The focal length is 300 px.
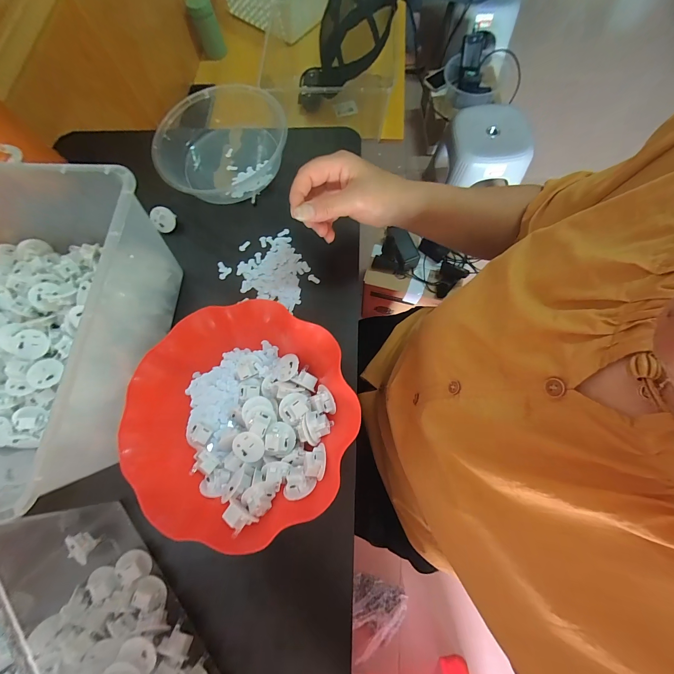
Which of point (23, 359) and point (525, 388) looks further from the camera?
point (23, 359)

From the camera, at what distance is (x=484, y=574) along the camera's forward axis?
0.205 metres

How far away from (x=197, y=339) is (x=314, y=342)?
129 millimetres

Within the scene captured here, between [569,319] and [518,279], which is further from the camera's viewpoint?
[518,279]

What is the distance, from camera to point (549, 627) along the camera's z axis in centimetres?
17.4

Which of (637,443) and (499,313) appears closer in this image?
(637,443)

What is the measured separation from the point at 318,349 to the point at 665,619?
0.276 m

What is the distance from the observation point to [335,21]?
2.229 ft

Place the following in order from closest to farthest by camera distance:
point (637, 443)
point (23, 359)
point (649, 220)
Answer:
point (637, 443), point (649, 220), point (23, 359)

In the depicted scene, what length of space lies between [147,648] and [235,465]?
6.33 inches

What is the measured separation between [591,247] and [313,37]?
1078 millimetres

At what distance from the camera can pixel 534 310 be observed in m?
0.219

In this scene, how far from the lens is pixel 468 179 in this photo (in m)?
1.036

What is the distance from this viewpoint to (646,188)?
0.642ft

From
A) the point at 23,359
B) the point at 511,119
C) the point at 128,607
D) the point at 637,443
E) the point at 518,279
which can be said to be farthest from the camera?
the point at 511,119

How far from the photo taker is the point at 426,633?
0.936 meters

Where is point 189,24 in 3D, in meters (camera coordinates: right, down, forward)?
(-0.434, -0.921, 0.876)

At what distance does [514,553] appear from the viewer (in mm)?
189

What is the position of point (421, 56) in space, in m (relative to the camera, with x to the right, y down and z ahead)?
(0.396, -1.315, 1.394)

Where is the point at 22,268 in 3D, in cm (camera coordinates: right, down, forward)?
(-39.3, -8.6, 37.2)

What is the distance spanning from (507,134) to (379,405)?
111.3cm

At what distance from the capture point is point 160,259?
1.185 feet

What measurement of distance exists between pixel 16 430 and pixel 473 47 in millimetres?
1676
